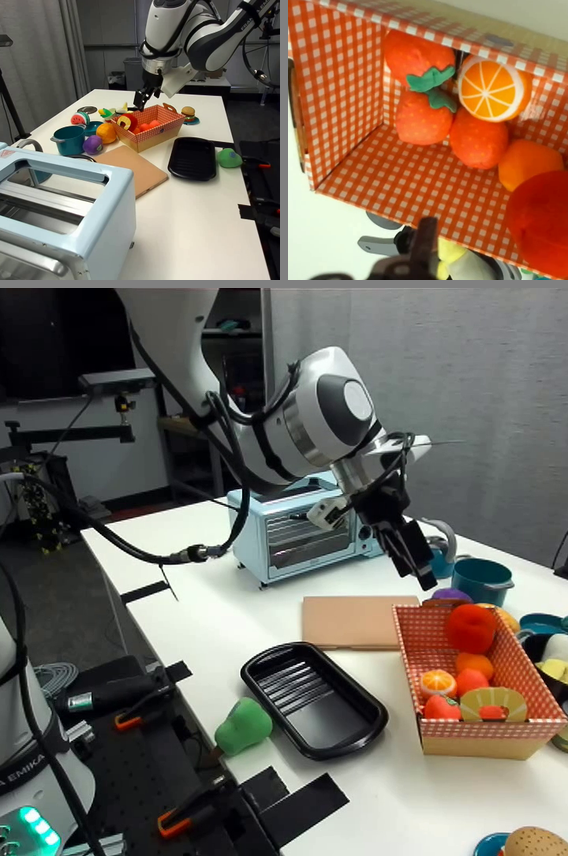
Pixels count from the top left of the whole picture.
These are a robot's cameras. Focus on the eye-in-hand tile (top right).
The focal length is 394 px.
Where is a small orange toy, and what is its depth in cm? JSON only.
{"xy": [531, 161], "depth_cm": 33.2}
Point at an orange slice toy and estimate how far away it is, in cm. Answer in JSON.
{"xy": [491, 88], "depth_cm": 29.2}
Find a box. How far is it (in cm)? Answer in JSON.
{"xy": [336, 88], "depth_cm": 31.4}
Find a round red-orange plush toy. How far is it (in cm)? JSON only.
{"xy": [561, 222], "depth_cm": 27.0}
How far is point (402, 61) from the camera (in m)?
0.29
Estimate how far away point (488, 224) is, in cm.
35.2
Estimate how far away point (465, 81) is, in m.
0.30
